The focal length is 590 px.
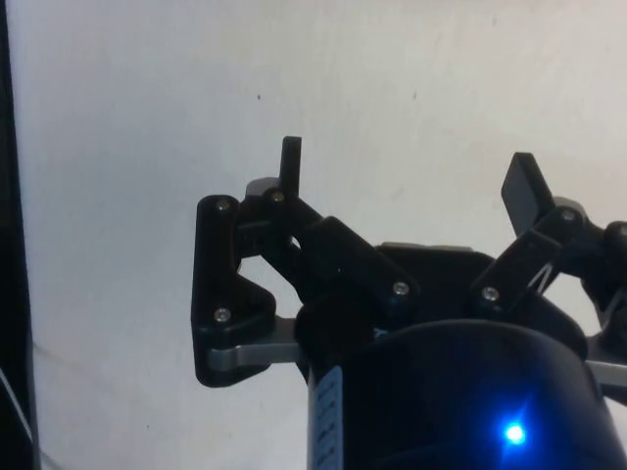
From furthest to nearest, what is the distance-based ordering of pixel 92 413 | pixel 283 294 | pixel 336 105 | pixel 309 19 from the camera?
1. pixel 92 413
2. pixel 283 294
3. pixel 336 105
4. pixel 309 19

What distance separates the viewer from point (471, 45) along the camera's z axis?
1.381 feet

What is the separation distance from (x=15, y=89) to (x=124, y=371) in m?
0.30

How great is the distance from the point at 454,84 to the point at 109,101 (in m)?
0.26

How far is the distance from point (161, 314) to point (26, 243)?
0.13 metres

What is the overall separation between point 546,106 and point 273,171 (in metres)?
0.21

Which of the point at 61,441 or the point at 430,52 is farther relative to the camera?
the point at 61,441

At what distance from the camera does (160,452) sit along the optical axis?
2.267 feet

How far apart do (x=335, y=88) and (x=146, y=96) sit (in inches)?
5.54

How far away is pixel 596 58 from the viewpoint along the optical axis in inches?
16.75

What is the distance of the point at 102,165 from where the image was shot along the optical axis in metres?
0.48

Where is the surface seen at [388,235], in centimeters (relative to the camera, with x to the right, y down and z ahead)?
(6.3, -0.9, 51.4)

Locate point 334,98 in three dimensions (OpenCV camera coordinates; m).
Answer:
(0.014, -0.110, 0.444)

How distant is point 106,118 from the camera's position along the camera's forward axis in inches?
17.98

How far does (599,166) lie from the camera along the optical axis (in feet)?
1.56

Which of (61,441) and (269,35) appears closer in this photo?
(269,35)

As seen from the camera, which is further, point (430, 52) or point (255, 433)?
point (255, 433)

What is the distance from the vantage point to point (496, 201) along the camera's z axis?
0.49 meters

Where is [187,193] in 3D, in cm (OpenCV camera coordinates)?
(-10.6, -4.3, 49.3)

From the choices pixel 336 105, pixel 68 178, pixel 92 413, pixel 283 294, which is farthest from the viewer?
pixel 92 413

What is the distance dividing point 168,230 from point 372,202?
0.582ft

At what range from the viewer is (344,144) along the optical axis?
0.47 metres

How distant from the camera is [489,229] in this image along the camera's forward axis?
20.07 inches
